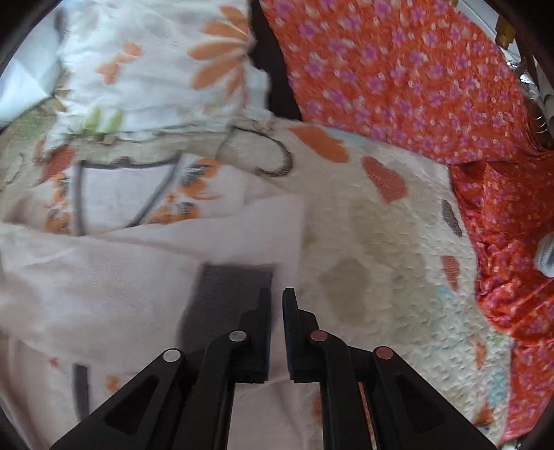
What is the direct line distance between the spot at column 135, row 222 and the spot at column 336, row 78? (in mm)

Approximately 366 mm.

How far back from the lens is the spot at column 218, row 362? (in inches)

About 2.4 in.

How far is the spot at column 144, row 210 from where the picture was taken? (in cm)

About 20.0 cm.

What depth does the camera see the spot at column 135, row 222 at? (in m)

The camera is 0.191 m from the spot at column 135, row 222.

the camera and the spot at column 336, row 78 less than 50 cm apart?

Yes.

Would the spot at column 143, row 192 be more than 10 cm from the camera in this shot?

Yes.

